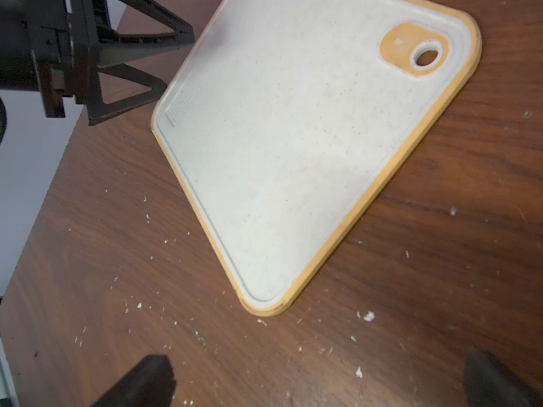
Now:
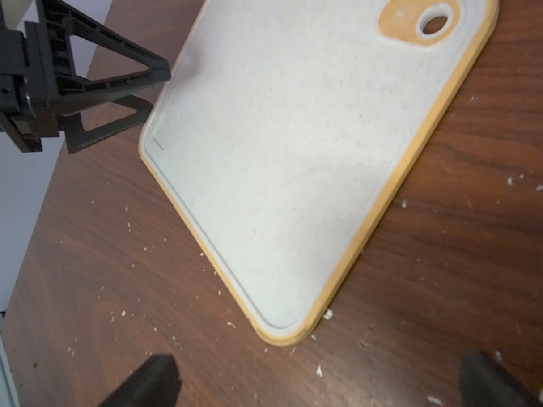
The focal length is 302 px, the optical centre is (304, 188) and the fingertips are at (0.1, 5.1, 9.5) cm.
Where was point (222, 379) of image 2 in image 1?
[251, 377]
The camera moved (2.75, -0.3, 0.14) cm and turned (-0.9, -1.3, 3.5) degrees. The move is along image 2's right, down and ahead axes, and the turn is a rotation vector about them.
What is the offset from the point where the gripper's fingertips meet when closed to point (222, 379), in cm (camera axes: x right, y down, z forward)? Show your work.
Same point in image 1: (251, 377)
Lens distortion: small
With the camera's turn undone = (251, 377) rotated by (0.9, 1.3, -3.5) degrees = (270, 372)
Parallax in x = 270 - 222 = 48 px
Pixels from centre = 270 - 304 = -34 px
Depth = (focal length * move right - pixels from centre * move ahead) / parallax = (302 * 2.75 - (-34) * 0.14) / 48 = (830.5 - (-4.76)) / 48 = 835.26 / 48 = 17.4 cm
Right of the camera ≈ -4.8 cm
Down from the camera ≈ 10.3 cm
From the fingertips = (right, down, depth) - fingertips = (-4.8, 10.3, 17.4) - (0.1, 5.1, 9.5) = (-4.9, 5.2, 7.9) cm
Between the fingers? no
